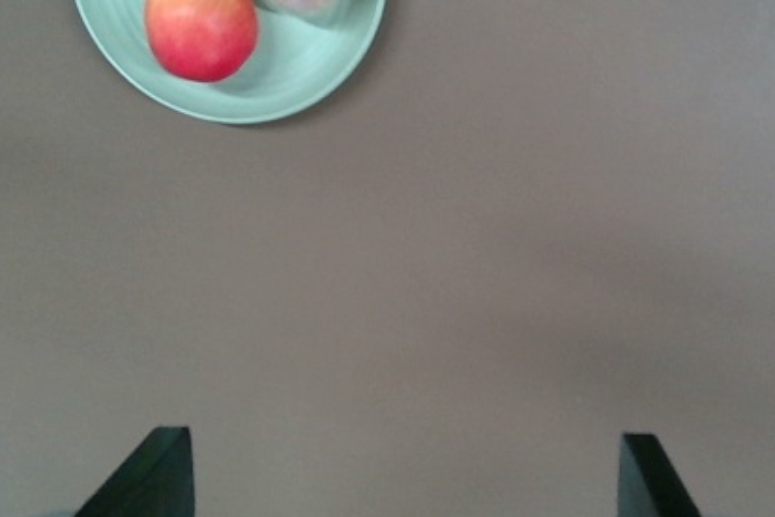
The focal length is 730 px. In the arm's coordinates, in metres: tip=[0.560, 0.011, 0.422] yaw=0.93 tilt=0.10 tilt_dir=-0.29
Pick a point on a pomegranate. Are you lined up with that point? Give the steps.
Pomegranate: at (201, 15)
Spot straight below the gripper: (424, 148)
Offset right in the image ≈ -0.130 m
Offset up in the image ≈ 0.102 m
Image right, in the arm's axes = (cos(yaw), sin(yaw)) = (cos(0.93), sin(0.93)) = (0.598, 0.802)
Image up, in the arm's axes = (-sin(yaw), cos(yaw)) = (-0.802, 0.598)
Move = offset right · image right + offset up · image up = -0.130 · (0.598, 0.802) + 0.102 · (-0.802, 0.598) = (-0.160, -0.043) m
Target = tip + move = (0.560, 0.011) + (-0.160, -0.043) = (0.400, -0.032) m
Length of the move = √((-0.160)² + (-0.043)²) = 0.166 m
Lined up (within 0.02 m)? 0.166 ≥ 0.02, so no
